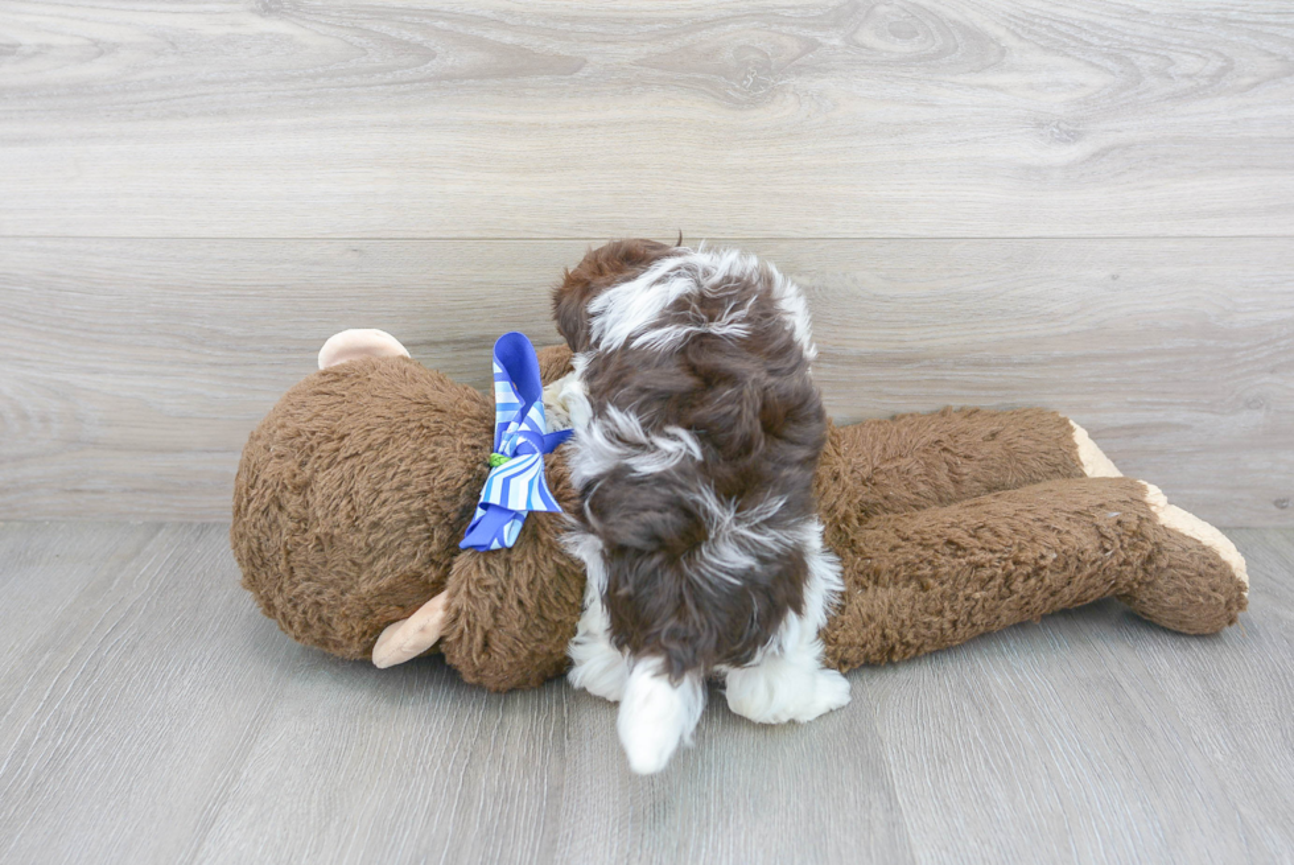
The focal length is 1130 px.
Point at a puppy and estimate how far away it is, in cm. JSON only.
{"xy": [696, 490], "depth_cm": 53.6}
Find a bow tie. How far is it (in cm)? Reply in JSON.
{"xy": [514, 450], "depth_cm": 58.4}
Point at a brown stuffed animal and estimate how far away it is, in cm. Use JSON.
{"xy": [516, 609], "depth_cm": 57.5}
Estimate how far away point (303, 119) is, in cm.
68.2
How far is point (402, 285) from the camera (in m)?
0.713
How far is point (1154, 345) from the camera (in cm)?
72.6
